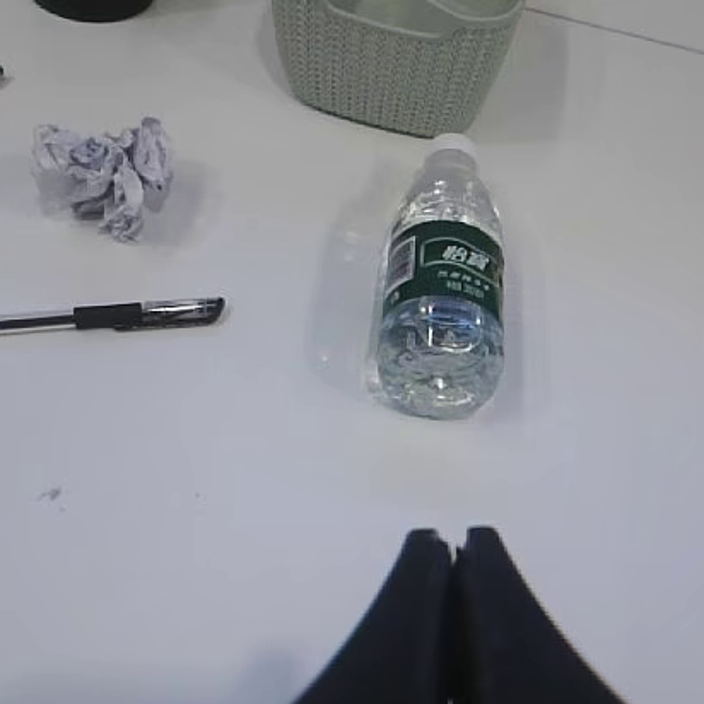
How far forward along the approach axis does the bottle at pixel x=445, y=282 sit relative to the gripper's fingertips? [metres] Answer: Along where the gripper points, the separation between its tips and the bottle at pixel x=445, y=282 is 0.275 metres.
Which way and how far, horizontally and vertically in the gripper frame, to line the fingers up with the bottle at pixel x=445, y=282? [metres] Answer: To line the gripper up with the bottle at pixel x=445, y=282 in its own frame, it should move 0.003 metres to the right and 0.048 metres down.
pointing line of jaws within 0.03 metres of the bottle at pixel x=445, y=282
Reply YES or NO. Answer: NO
